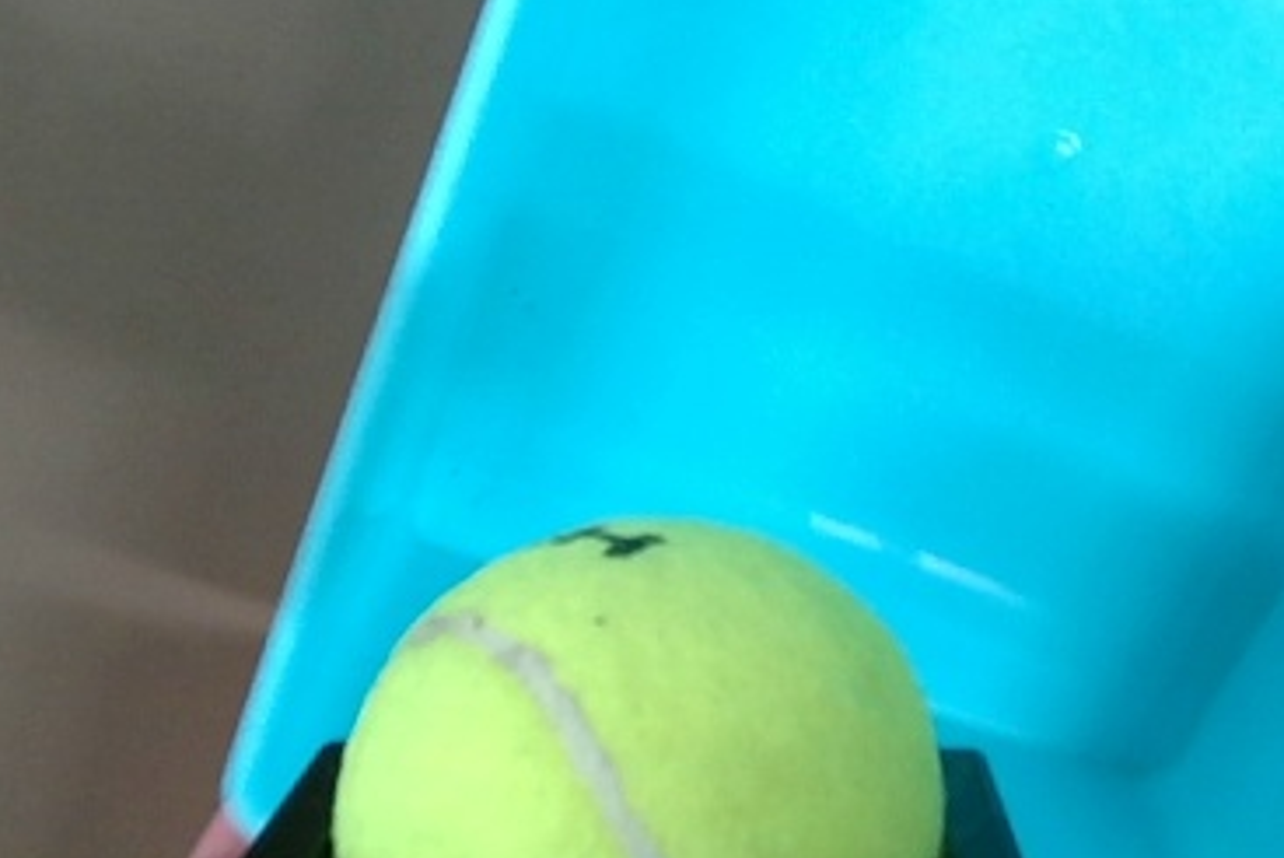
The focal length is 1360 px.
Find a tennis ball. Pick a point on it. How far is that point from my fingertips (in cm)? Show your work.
Where the fingertips would meet: pixel (661, 814), depth ≈ 16.4 cm
Tennis ball: pixel (638, 831), depth ≈ 11.7 cm
Ahead = object depth − fingertip depth = 11.7 − 16.4 = -4.7 cm
Right of the fingertips ≈ 0.1 cm
Down from the fingertips ≈ -1.5 cm
Distance = √(ahead² + right² + down²) = √((-4.7)² + 0.1² + (-1.5)²) = 4.9 cm
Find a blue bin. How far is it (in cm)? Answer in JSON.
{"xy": [1156, 120], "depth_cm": 31.6}
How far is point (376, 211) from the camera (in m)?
0.31
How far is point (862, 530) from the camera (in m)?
0.35
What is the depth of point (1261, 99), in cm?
31.5
